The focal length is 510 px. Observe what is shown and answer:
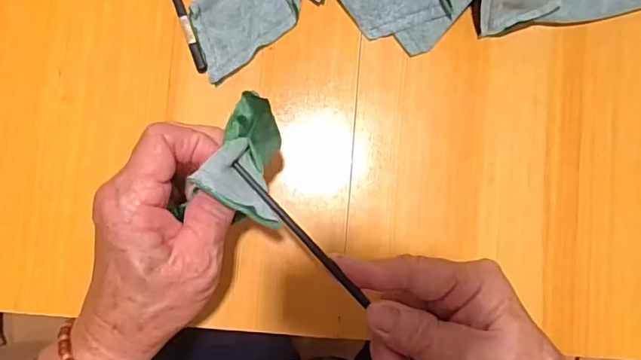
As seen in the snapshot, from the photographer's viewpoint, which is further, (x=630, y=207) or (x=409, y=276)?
(x=630, y=207)

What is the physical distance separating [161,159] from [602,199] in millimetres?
302

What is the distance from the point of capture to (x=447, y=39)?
0.363 meters

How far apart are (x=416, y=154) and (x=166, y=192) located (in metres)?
0.180

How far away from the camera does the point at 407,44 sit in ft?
1.186

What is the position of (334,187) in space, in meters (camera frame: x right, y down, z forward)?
(0.010, 0.005, 0.357)

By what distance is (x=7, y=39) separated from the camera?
359 millimetres

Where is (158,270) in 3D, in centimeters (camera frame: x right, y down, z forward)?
(-8.1, 4.5, 25.3)

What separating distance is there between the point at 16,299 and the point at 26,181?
8.2 cm

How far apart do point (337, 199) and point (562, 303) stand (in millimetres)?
176

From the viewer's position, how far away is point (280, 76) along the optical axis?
361 mm

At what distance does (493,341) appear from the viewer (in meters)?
0.261

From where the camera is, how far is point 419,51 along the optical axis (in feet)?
1.188

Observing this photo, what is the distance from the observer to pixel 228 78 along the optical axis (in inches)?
14.15

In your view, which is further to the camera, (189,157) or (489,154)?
(489,154)

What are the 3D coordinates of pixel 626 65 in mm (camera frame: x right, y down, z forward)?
(221, -83, 366)

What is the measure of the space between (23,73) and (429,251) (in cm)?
31.4

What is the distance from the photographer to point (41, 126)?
0.359 meters

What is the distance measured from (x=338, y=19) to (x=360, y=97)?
58 mm

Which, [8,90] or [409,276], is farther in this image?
[8,90]

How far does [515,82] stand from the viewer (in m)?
0.364
